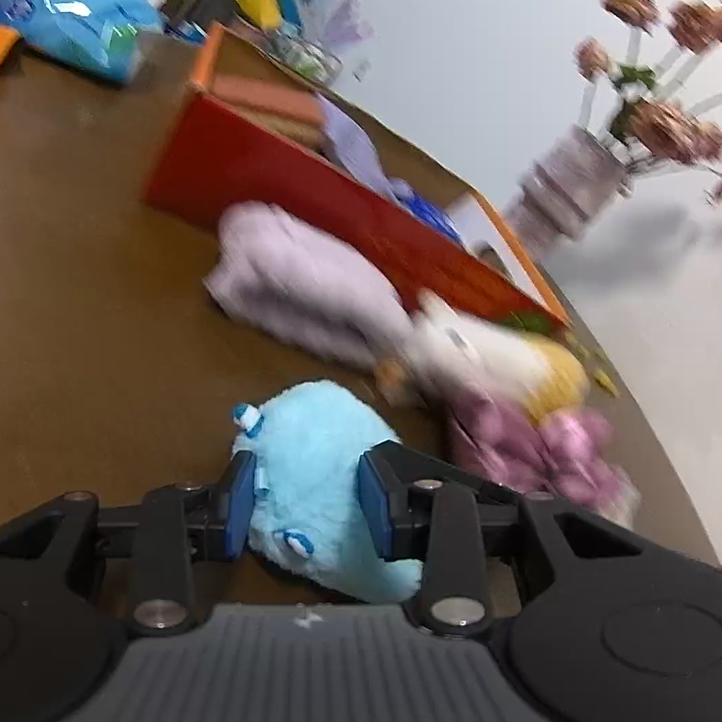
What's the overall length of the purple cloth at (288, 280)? 10.7 cm.
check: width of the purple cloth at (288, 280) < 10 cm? Yep.
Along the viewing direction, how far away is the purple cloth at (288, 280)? 23.2 cm.
